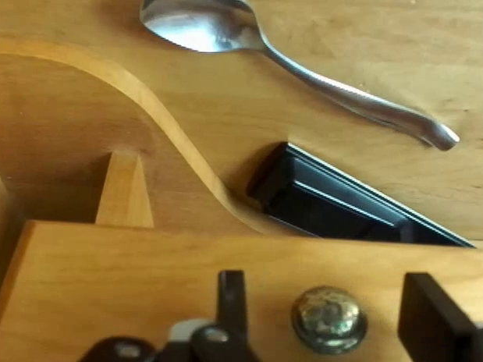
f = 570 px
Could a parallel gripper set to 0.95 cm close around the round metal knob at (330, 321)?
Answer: no
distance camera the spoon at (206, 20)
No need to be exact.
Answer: 0.28 m
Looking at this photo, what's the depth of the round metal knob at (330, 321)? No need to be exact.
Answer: 0.16 m
